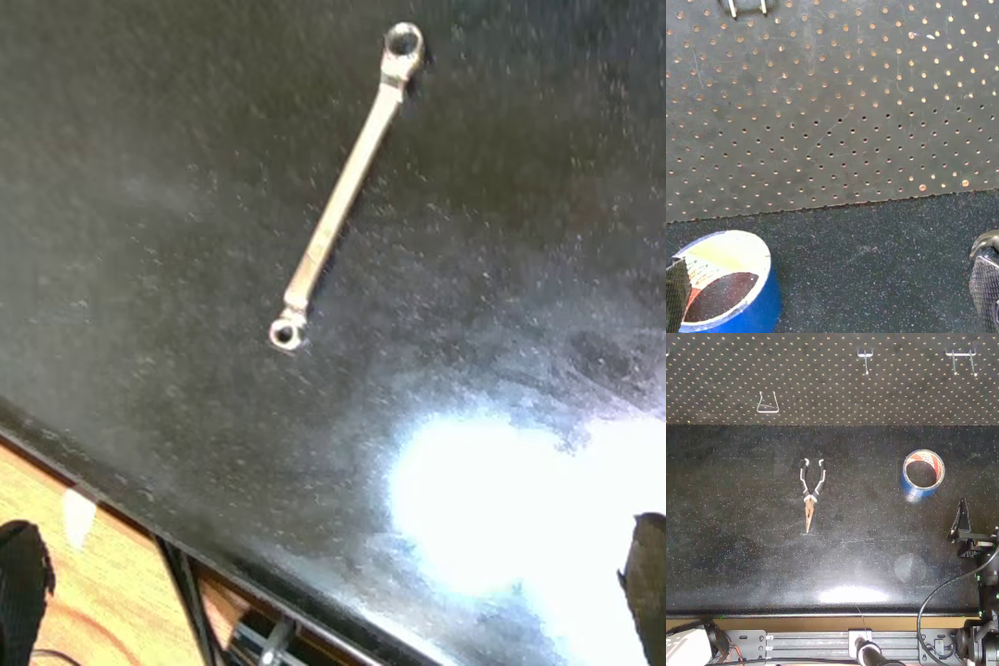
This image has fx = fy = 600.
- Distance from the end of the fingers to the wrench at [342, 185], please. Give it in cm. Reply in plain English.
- The distance separating the wrench at [342, 185] from the fingertips is 29.0 cm.
